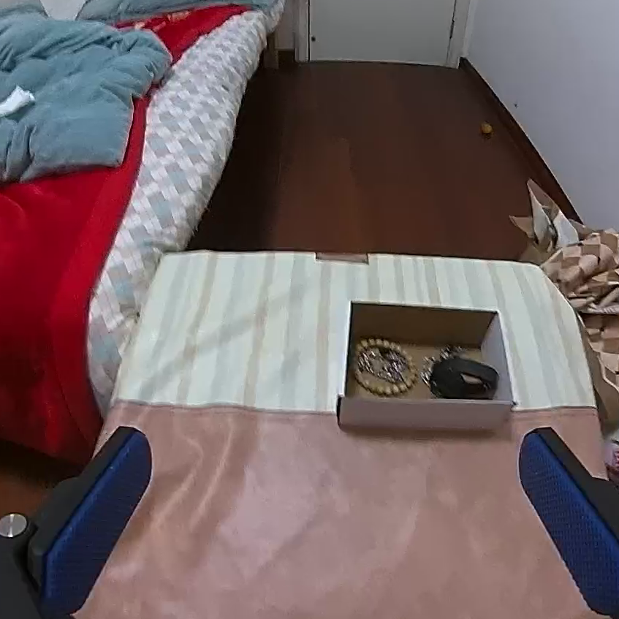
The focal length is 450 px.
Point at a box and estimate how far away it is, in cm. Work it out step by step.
Pixel: (424, 332)
Edges: (345, 364), (509, 374)
Size in the image = √((509 - 345)² + (374 - 364)²) = 164 px
Physical size ≈ 18.5 cm
Depth = focal length × physical size / size in the image = 450 × 18.5 / 164 = 50.8 cm
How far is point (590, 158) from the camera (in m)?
1.184
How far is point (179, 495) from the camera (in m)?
0.401
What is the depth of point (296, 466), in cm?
43.2
